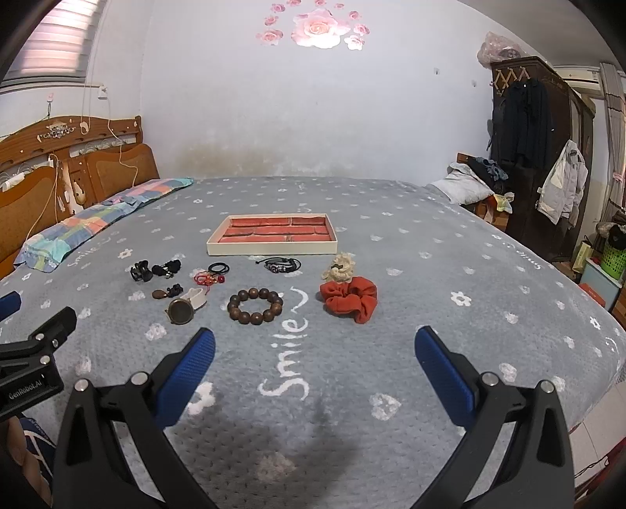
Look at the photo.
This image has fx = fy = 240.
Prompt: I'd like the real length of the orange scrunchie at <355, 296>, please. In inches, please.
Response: 3.8 in

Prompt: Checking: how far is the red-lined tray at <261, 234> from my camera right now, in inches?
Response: 27.8 in

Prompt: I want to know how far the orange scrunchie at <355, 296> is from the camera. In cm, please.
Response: 37.2 cm

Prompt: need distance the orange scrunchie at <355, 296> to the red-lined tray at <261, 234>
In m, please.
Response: 0.420 m

